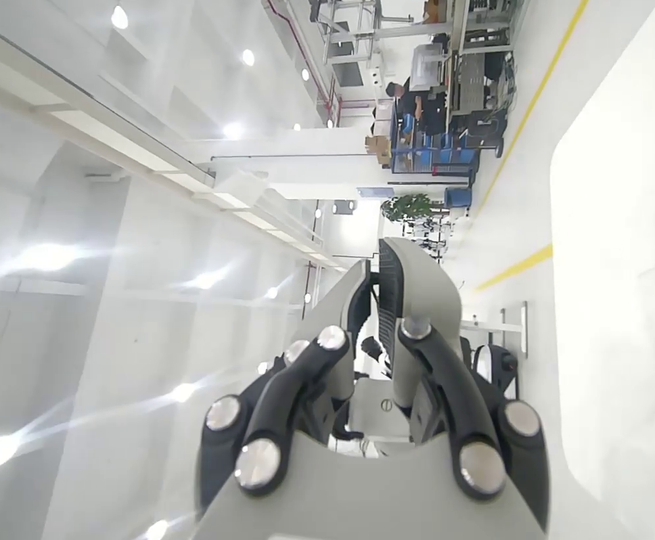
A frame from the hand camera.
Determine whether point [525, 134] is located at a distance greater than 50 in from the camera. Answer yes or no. yes
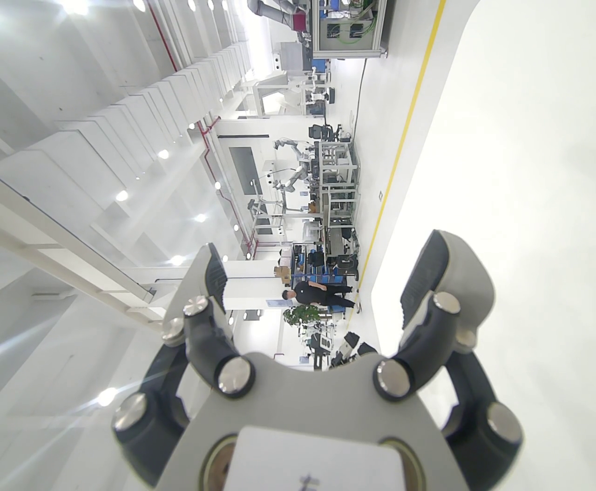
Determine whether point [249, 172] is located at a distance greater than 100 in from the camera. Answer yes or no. yes
